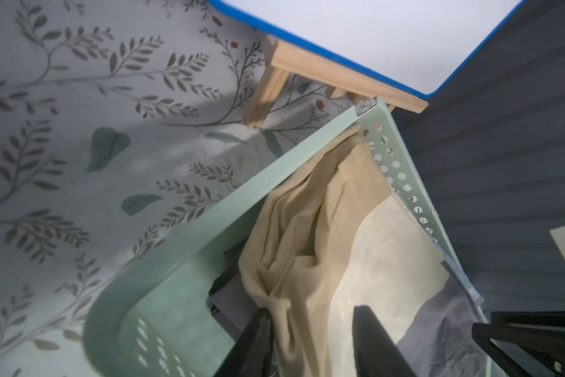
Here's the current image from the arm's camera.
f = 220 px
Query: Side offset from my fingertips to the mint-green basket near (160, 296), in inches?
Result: Left: 4 in.
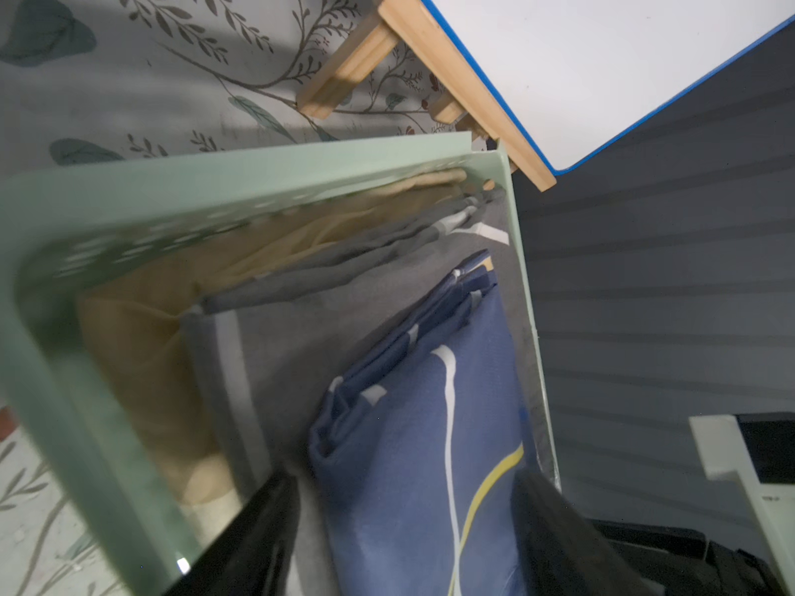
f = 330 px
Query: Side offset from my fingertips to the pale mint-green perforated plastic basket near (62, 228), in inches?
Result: Left: 2 in.
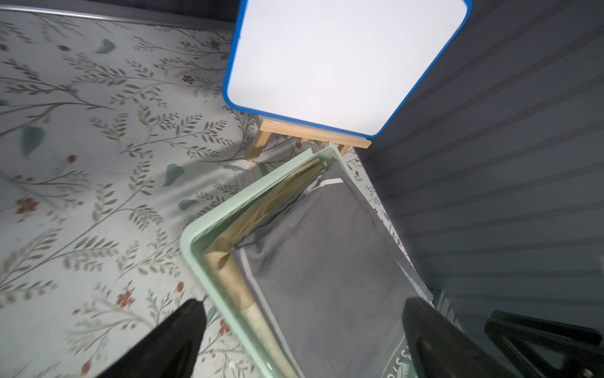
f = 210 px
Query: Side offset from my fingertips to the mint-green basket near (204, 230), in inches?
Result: Left: 4 in.
